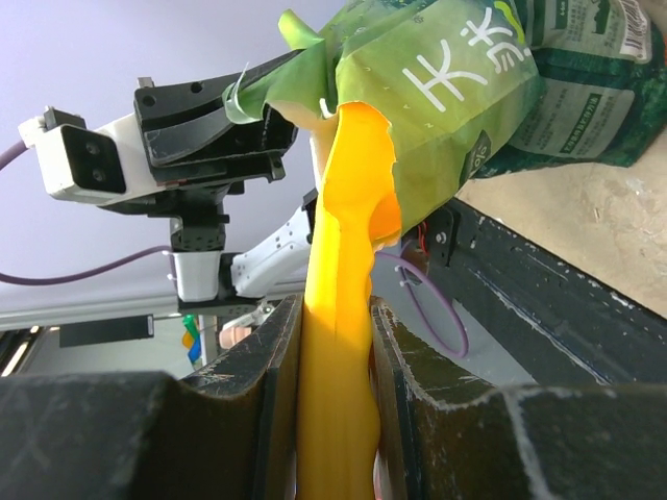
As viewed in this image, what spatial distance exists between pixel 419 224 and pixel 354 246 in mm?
412

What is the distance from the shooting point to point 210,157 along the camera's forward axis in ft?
0.925

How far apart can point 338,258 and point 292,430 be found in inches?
2.30

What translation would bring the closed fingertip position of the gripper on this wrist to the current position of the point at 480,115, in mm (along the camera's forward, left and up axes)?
(35, -64, 82)

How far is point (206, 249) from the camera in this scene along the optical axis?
0.448 meters

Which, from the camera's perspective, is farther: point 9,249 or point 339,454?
point 9,249

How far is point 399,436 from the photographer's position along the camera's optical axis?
7.5 cm

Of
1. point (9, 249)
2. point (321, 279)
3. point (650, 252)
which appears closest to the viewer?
point (321, 279)

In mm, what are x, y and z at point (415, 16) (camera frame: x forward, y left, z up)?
(203, -37, 120)

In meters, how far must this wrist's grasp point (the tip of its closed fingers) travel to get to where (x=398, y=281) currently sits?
0.503

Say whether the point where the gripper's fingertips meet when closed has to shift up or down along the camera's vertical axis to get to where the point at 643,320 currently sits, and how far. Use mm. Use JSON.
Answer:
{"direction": "down", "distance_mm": 24}

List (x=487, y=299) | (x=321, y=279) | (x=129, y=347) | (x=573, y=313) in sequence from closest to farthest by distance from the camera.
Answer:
(x=321, y=279) < (x=573, y=313) < (x=487, y=299) < (x=129, y=347)

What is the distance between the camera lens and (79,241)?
71.7cm

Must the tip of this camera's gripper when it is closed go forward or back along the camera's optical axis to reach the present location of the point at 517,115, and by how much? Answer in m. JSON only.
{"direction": "forward", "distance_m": 0.053}

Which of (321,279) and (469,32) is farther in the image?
(469,32)

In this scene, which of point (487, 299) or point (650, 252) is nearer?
point (650, 252)

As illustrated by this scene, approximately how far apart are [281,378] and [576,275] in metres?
0.295

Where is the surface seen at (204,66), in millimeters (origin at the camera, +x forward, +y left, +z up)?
(673, 227, 315)

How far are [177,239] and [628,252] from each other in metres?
0.391

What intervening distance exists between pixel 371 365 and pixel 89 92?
0.722 metres

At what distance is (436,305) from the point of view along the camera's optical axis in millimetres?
531

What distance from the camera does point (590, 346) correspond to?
303 mm

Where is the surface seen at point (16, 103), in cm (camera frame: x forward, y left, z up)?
(61.9, 49.8, 23.4)

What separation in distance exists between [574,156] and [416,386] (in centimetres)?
23.8

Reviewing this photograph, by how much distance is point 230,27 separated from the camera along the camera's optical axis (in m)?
0.660

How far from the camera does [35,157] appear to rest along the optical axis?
0.642m

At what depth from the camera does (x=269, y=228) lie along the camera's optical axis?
0.831 metres
